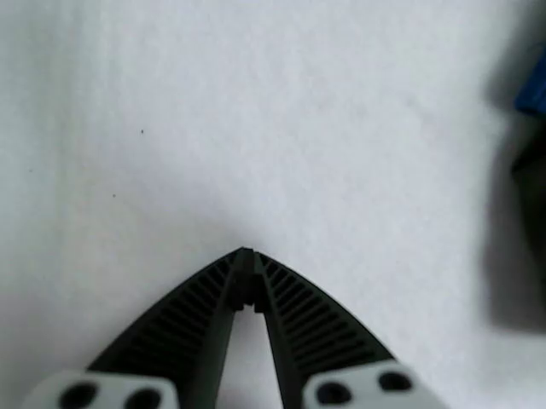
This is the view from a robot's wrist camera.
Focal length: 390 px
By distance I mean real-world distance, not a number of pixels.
* **line length point (140,149) to point (297,83):** 2.4 inches
* **depth to point (297,83):** 5.5 inches
* **point (290,81) / point (381,301) distance:** 3.4 inches
* **distance from camera to point (140,149):** 5.6 inches
